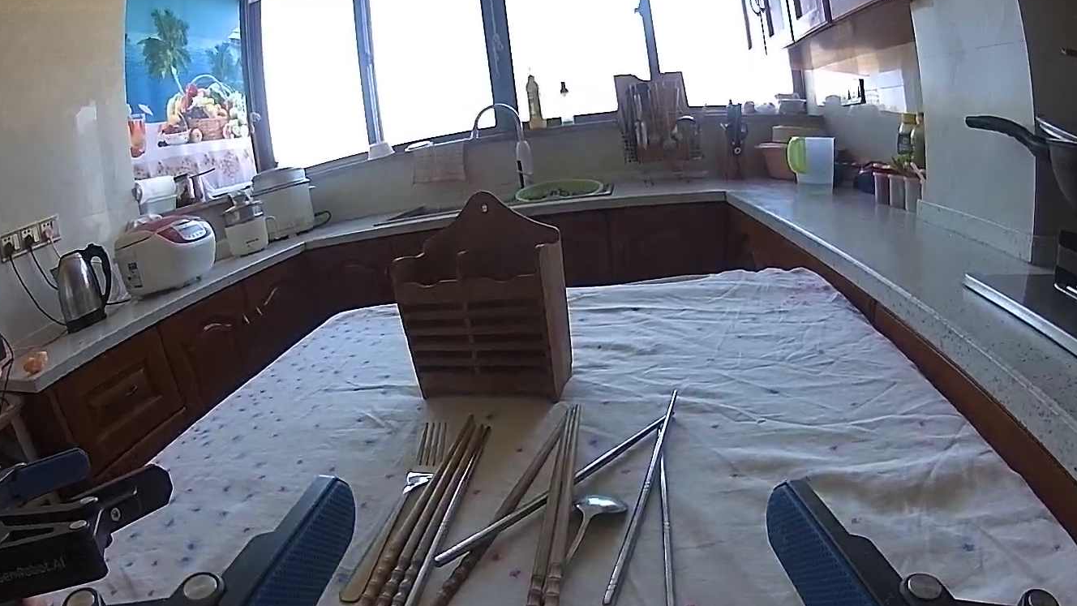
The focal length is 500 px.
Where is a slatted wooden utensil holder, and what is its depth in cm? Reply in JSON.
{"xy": [481, 298], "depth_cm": 43.0}
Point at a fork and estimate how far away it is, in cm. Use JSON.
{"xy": [431, 448], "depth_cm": 39.3}
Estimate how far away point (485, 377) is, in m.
0.462
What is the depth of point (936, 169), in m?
0.726
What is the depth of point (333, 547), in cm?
9.1
